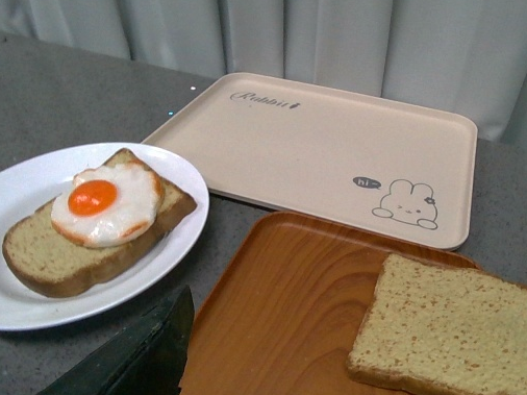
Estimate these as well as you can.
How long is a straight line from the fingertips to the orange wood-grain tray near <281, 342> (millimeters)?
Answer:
239
